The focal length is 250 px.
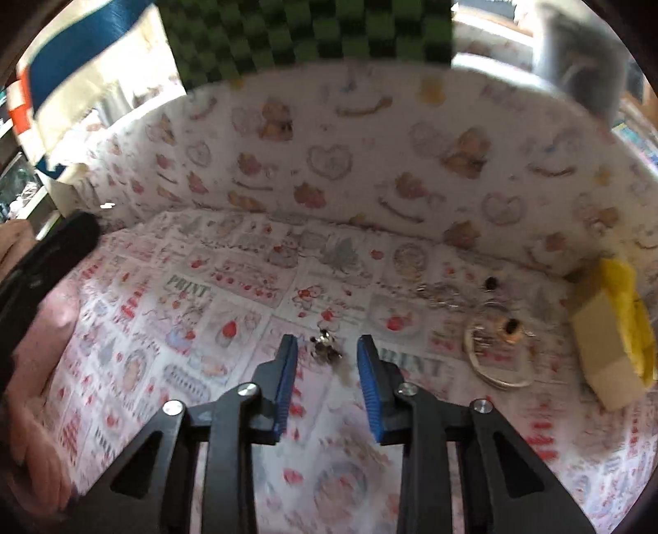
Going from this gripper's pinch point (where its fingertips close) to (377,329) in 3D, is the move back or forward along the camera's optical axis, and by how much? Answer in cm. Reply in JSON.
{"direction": "forward", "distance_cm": 2.9}

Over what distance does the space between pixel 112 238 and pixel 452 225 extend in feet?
1.52

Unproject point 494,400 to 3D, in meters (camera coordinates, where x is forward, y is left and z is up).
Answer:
(0.116, -0.102, -0.075)

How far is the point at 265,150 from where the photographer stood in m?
0.18

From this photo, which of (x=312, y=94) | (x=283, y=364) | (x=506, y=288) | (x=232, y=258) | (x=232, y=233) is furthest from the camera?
(x=232, y=233)

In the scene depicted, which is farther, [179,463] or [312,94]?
[312,94]

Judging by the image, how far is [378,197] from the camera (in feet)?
0.61

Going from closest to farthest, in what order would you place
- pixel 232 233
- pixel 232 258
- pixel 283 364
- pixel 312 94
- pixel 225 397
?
1. pixel 225 397
2. pixel 283 364
3. pixel 312 94
4. pixel 232 258
5. pixel 232 233

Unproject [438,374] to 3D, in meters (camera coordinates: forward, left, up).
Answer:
(0.133, -0.067, -0.058)

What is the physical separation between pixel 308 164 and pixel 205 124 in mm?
101

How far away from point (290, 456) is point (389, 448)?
55 millimetres

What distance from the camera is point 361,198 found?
19.2 cm

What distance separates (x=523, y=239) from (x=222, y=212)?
0.950ft

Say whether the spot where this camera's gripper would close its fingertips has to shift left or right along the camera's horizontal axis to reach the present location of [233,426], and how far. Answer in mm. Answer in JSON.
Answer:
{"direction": "left", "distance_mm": 28}

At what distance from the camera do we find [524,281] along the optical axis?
0.534ft

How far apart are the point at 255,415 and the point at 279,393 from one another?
1.3 centimetres

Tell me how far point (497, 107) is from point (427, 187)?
7.8 centimetres

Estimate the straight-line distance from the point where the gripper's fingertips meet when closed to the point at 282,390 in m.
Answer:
0.05

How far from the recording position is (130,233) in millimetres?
293

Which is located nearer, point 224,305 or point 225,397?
point 225,397

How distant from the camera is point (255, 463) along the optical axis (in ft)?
0.37

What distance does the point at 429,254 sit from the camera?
7.43 inches

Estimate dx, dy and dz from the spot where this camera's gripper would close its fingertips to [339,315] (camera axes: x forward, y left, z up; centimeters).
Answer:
(3.8, -0.7, 1.1)

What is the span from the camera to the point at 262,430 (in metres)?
0.07

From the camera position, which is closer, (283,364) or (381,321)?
(283,364)

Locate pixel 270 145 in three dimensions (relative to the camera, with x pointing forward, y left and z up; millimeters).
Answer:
(173, 44, 102)

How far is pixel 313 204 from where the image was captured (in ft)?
0.70
